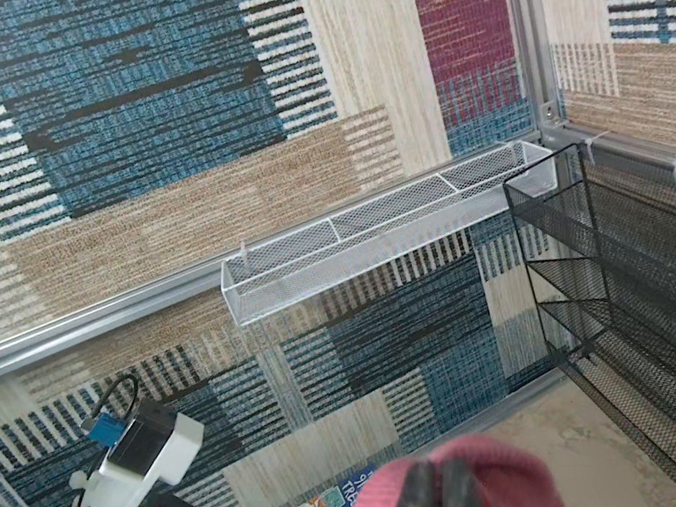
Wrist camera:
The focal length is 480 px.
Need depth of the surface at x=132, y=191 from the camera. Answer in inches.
24.7 in

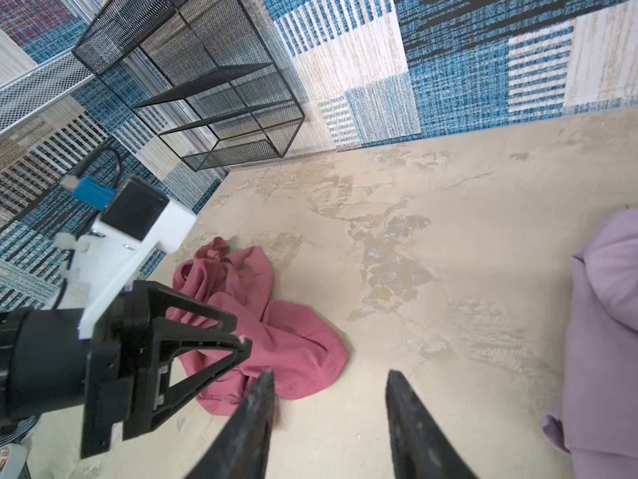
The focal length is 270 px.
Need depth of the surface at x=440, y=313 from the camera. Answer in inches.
11.5 in

